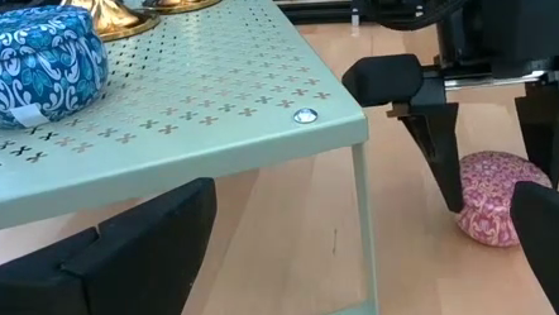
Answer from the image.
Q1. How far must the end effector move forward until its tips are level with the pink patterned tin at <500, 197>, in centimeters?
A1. Approx. 13.2 cm.

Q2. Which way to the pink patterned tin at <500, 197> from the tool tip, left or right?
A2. The pink patterned tin at <500, 197>? right.

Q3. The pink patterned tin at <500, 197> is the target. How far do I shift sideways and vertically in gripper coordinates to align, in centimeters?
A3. It's 10.2 cm right and 7.6 cm down.

